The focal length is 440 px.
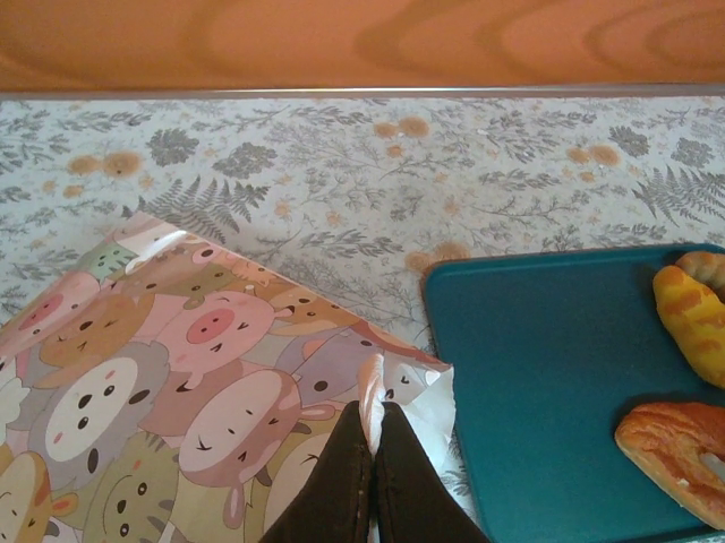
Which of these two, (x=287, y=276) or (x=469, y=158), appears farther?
(x=469, y=158)

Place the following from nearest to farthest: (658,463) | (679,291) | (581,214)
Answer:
1. (658,463)
2. (679,291)
3. (581,214)

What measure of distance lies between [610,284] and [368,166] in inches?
11.85

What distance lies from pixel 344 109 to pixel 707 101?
0.571 meters

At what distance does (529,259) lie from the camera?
474 millimetres

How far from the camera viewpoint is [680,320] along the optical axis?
1.404ft

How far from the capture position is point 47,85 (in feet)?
1.842

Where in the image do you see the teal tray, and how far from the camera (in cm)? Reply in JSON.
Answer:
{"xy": [544, 375], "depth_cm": 41.0}

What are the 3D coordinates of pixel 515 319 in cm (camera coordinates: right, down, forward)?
(15.2, 4.9, 43.9)

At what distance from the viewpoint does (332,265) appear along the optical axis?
45.6cm

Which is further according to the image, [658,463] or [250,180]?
[250,180]

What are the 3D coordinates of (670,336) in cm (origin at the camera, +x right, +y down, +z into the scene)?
(31.2, 6.7, 44.5)

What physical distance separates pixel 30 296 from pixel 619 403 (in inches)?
21.67

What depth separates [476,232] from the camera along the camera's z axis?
1.631 feet

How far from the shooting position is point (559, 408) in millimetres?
395

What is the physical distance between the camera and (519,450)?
37.3cm

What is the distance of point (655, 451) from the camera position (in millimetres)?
358

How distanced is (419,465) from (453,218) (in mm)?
459

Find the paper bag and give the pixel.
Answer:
(171, 386)
